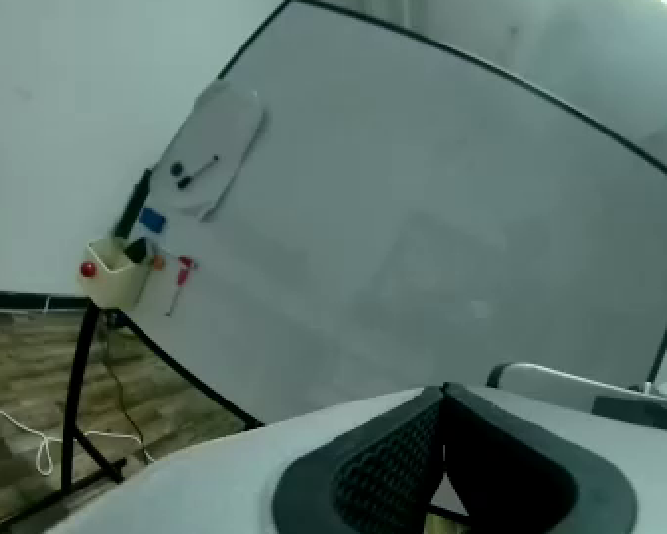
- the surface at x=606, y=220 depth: 43.0 cm
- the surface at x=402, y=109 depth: 55.3 cm
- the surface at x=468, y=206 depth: 50.8 cm
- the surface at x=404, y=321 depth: 52.4 cm
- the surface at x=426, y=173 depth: 53.2 cm
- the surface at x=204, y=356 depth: 62.1 cm
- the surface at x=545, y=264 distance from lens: 46.2 cm
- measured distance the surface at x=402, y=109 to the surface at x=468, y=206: 24.6 cm
